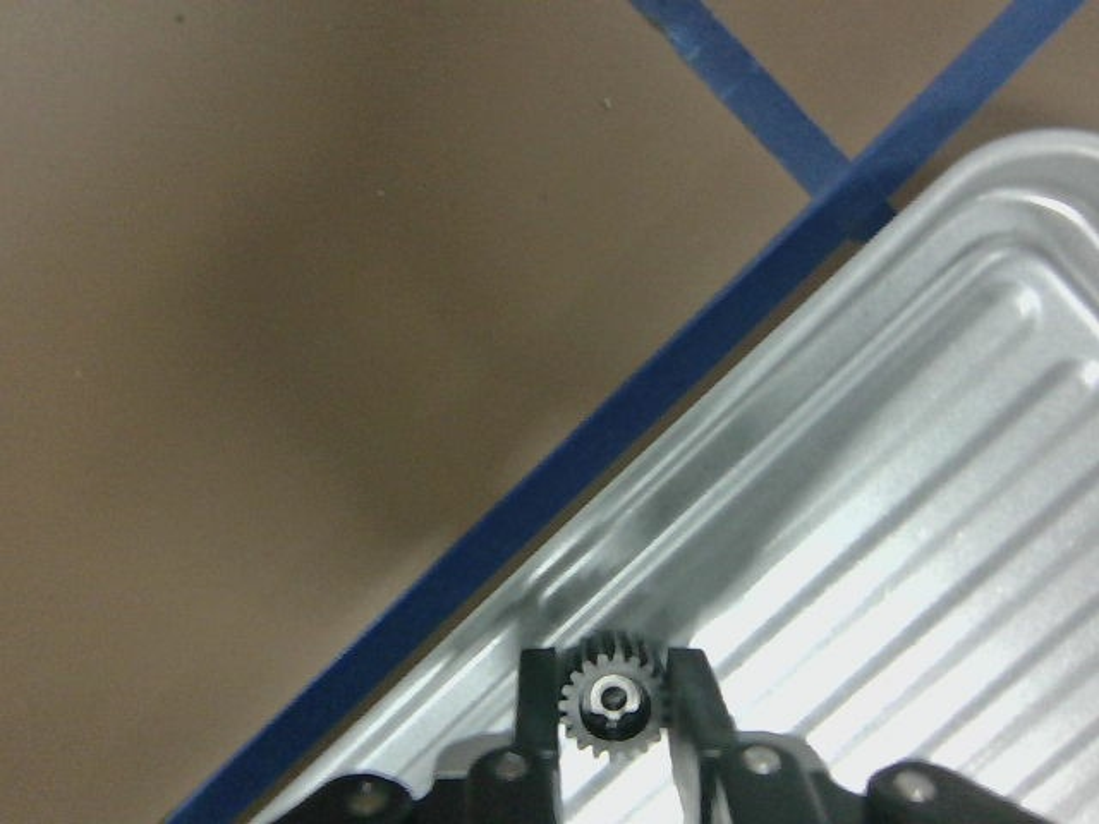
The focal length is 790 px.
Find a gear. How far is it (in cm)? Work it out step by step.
Location: (612, 694)
Opposite edges: (611, 632), (611, 756)
Size in pixels = 756 - 632 = 124 px
Real size: about 2.3 cm
Depth = focal length * real size / size in pixels = 790 * 2.3 / 124 = 14.7 cm
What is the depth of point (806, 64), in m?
0.15
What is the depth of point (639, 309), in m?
0.16
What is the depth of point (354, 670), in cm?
16.4
